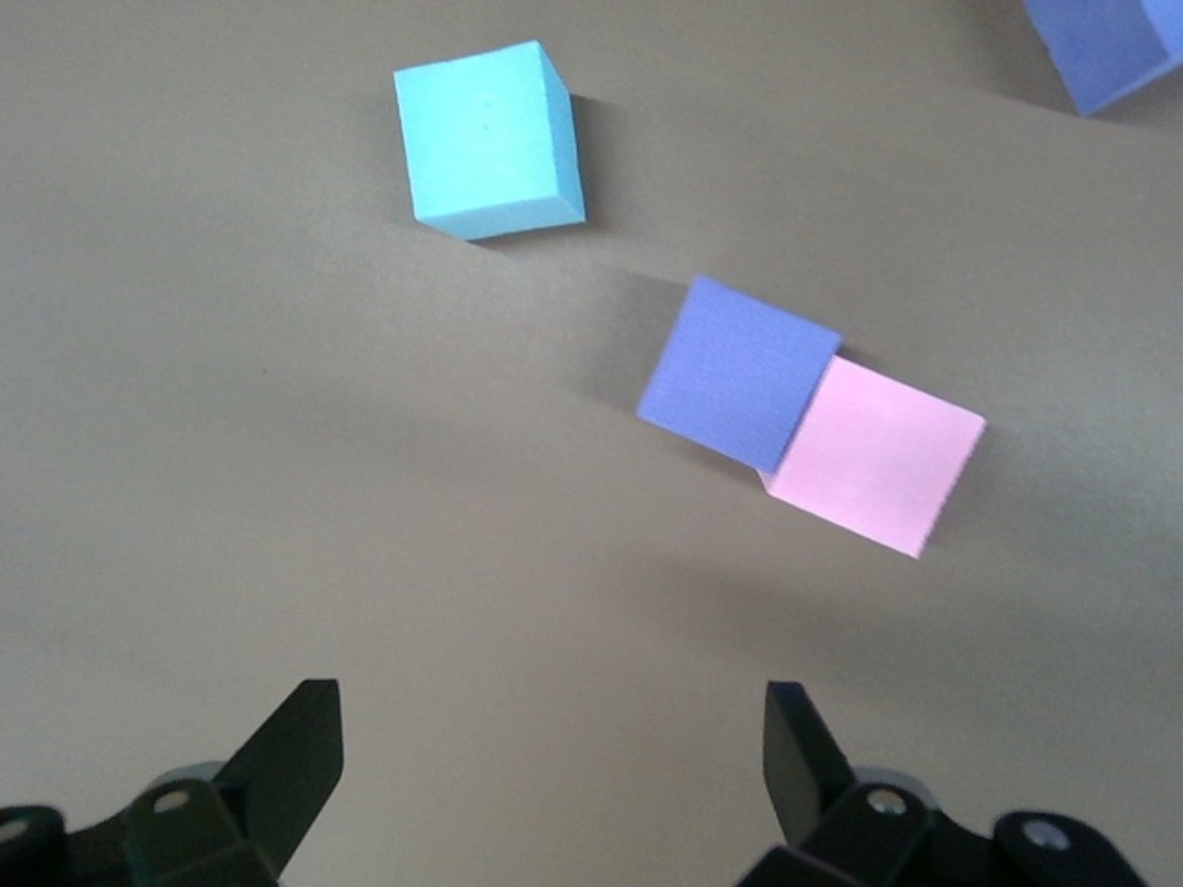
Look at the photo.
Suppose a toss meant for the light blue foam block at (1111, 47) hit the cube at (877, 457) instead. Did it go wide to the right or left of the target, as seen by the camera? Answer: left
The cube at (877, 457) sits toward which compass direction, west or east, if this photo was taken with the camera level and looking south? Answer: west
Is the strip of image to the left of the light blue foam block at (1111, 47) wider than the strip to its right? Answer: yes
